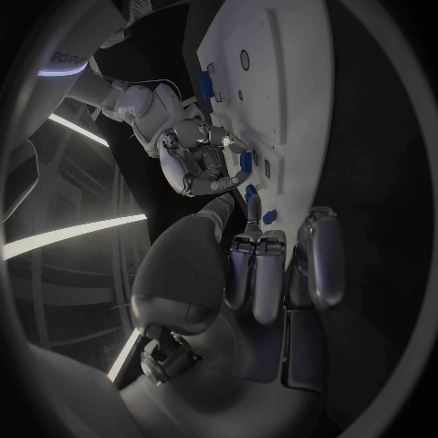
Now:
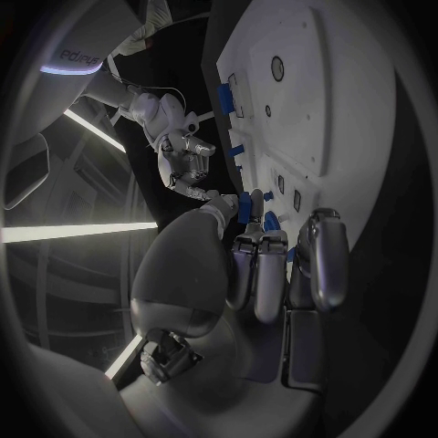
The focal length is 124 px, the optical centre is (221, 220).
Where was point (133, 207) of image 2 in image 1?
[120, 201]
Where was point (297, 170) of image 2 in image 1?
[266, 142]
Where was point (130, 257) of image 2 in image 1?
[122, 252]
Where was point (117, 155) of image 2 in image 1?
[99, 151]
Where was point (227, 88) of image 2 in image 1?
[207, 76]
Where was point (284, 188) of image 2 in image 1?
[257, 160]
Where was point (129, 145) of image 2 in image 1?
[111, 138]
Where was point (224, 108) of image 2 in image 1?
[205, 93]
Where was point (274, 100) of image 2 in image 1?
[244, 86]
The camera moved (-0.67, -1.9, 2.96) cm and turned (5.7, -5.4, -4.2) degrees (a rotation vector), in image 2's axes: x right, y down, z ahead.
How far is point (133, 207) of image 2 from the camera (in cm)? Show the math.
Match in image 1: (120, 201)
Lens distortion: too large to triangulate
Depth by eye: about 203.0 cm
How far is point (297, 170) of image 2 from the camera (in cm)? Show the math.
Match in image 1: (266, 142)
Lens distortion: too large to triangulate
Depth by eye: about 12.7 cm
